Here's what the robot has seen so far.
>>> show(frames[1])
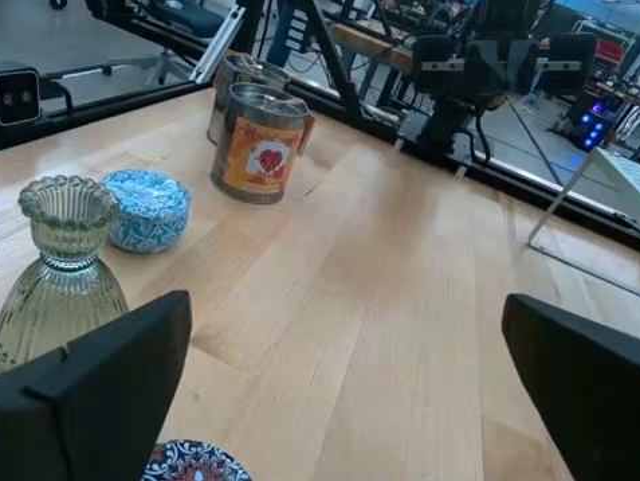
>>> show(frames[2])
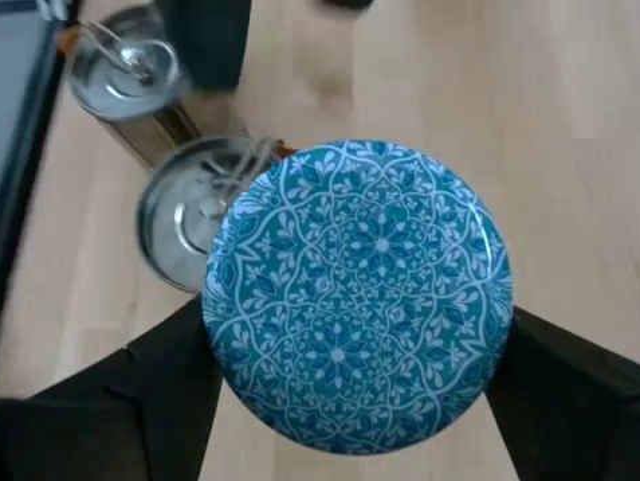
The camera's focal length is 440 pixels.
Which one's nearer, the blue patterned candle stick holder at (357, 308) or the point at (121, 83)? The blue patterned candle stick holder at (357, 308).
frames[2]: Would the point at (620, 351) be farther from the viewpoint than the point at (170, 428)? Yes.
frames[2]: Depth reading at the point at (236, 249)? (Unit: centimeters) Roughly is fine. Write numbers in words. Eight centimetres.
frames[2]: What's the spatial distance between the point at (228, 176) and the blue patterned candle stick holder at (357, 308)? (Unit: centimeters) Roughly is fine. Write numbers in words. Thirteen centimetres.
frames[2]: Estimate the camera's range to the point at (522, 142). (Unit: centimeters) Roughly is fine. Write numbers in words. Twenty-eight centimetres.
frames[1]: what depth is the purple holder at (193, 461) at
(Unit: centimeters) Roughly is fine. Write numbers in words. Sixteen centimetres.
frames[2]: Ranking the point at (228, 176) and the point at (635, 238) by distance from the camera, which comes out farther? The point at (635, 238).
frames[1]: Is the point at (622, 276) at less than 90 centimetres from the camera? Yes.
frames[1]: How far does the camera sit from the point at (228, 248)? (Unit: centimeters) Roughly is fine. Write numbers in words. Thirty-four centimetres.
